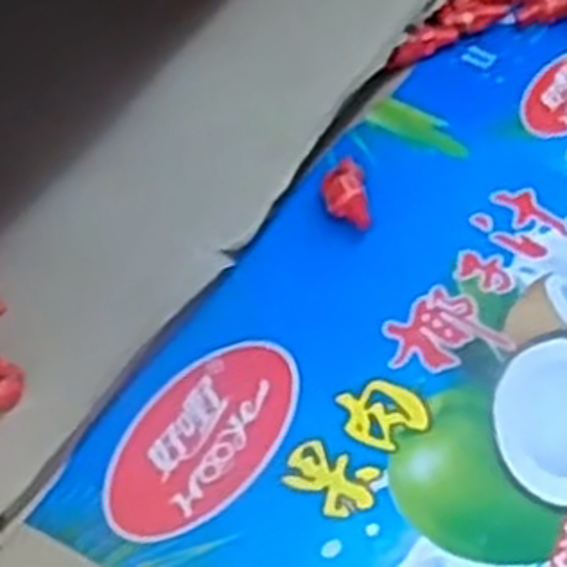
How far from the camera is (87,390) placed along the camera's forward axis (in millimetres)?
467

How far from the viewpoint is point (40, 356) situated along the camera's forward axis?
0.474 metres

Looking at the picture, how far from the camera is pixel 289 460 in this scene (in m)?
0.453

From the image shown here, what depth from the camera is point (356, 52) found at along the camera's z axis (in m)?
0.555

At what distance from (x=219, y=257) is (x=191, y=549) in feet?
0.417

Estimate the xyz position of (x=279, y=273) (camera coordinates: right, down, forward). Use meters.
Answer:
(-0.002, -0.004, 0.501)

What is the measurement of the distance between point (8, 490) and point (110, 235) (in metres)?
0.117

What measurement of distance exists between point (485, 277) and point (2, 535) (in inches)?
8.45

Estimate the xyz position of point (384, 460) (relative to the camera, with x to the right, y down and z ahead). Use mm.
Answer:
(37, 65, 450)

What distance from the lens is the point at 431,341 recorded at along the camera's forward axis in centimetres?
48.4

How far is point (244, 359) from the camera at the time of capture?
483mm

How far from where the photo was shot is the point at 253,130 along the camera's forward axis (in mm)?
537

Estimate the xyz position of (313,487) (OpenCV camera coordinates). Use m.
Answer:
(0.011, 0.074, 0.445)

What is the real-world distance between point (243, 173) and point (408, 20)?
0.114 metres

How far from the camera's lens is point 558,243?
0.507 m

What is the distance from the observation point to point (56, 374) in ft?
1.542
